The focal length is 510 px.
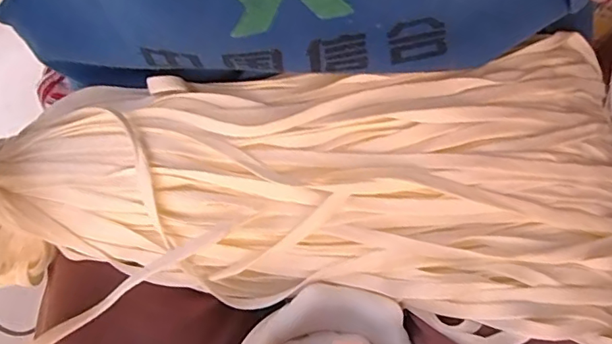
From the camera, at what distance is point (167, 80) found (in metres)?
0.272

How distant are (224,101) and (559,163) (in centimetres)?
18.1

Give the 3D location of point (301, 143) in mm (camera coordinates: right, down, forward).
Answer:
(-2, -15, 274)

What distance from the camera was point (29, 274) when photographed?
312 millimetres

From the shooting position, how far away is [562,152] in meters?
0.272

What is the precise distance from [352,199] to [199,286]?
0.309ft

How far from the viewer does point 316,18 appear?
245 millimetres

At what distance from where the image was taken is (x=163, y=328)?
26.1 centimetres

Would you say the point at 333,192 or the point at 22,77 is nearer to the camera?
the point at 333,192

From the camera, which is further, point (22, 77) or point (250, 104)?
point (22, 77)

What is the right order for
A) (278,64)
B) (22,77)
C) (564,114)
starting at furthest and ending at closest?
1. (22,77)
2. (564,114)
3. (278,64)

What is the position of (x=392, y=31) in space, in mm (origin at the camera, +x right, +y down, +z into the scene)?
(43, -69, 256)

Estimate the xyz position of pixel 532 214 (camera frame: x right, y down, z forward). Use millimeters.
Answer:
(118, 22, 262)

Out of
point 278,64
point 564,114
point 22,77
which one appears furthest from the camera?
point 22,77

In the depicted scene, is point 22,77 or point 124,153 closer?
point 124,153

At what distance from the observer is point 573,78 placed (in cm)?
29.7

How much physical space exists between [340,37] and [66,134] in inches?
5.93

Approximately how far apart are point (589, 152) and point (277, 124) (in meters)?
0.173

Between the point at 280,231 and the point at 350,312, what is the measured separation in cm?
6.3

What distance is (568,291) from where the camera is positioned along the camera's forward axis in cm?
25.4

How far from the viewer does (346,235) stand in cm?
26.9

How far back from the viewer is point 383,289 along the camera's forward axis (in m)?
0.265

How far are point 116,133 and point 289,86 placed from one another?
0.307 feet
